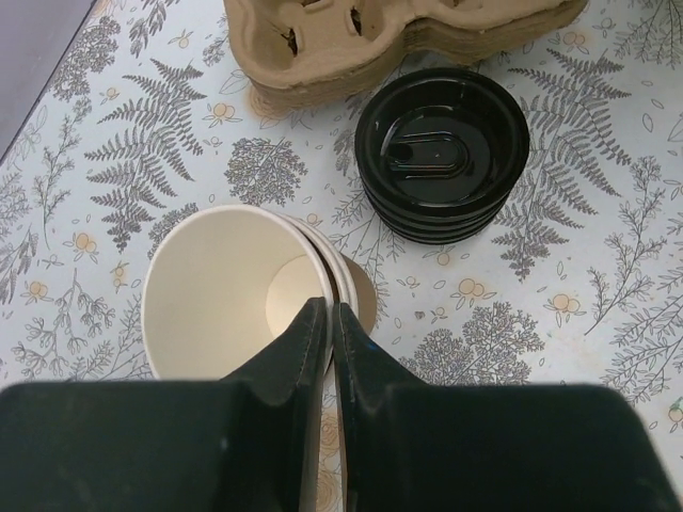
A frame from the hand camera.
How far is the spot at (651, 210) from the takeout coffee cup @ (219, 293)? Approx. 27.0 cm
How far is the spot at (25, 324) from the spot at (81, 80)? Approx. 21.0 cm
How far is the spot at (586, 201) from the spot at (274, 107)? Approx. 22.8 cm
